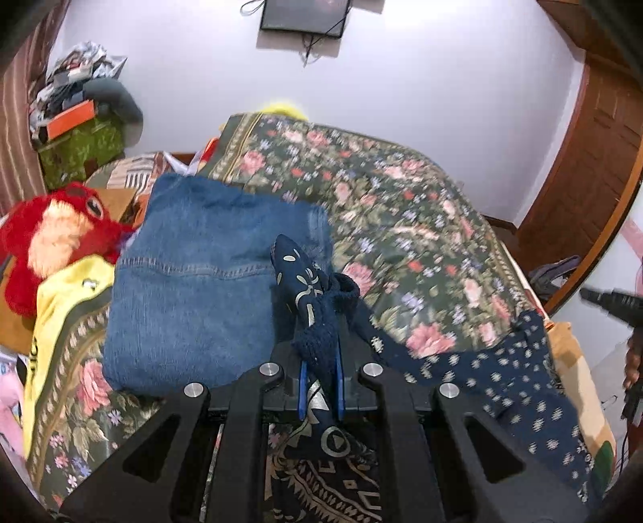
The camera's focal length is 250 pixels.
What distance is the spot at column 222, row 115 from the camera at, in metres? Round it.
That's 1.09 metres.
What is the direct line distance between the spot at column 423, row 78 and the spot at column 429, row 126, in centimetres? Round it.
Close to 31 centimetres.
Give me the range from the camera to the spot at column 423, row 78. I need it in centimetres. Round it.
It's roughly 101 centimetres from the lens.
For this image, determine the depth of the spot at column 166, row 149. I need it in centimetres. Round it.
Roughly 115 centimetres.
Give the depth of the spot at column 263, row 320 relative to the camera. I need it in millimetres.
Approximately 200 millimetres.
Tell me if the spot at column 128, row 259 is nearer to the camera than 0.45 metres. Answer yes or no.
yes
